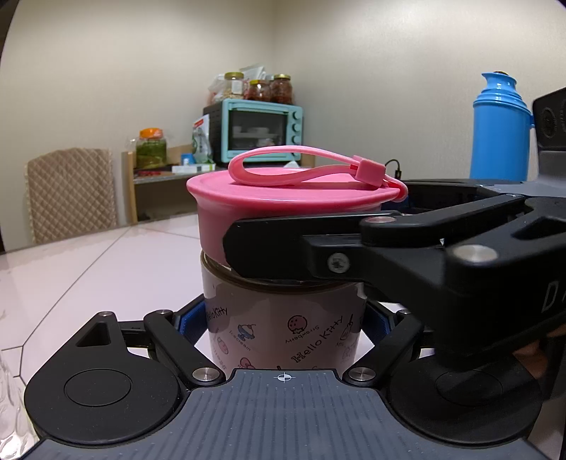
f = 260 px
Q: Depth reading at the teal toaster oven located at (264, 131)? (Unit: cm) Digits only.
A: 120.3
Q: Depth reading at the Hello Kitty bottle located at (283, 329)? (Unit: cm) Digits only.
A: 8.9
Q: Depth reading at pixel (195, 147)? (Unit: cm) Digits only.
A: 111.9
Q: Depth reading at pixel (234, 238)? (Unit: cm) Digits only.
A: 7.5
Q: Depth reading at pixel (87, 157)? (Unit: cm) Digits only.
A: 83.5
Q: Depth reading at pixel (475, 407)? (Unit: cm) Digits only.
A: 3.9
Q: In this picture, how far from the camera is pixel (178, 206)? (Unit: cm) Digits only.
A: 120.9
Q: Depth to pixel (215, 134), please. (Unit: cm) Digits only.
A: 107.8
